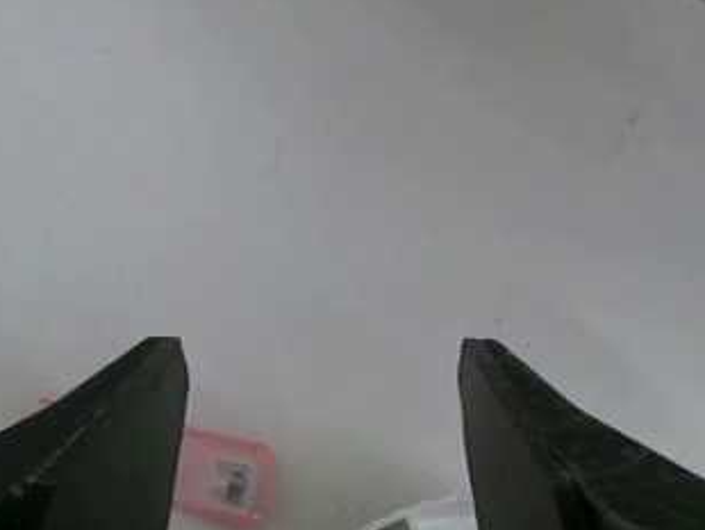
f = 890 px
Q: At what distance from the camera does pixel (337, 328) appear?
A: From the lens, pixel (337, 328) is about 0.308 m away.
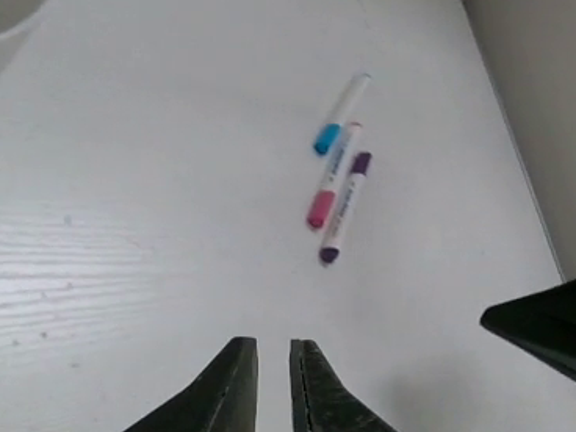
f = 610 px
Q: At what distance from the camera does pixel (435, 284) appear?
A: From the lens, pixel (435, 284) is about 0.531 m away.
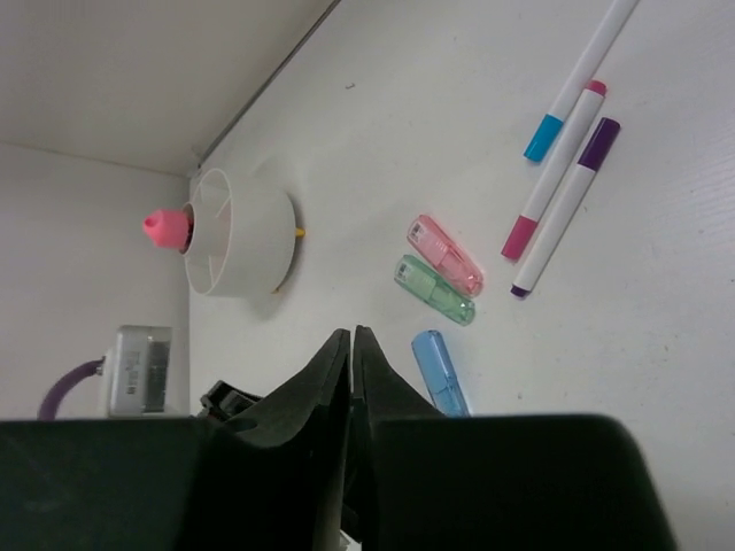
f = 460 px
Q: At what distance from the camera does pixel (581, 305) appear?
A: From the lens, pixel (581, 305) is about 0.279 m away.
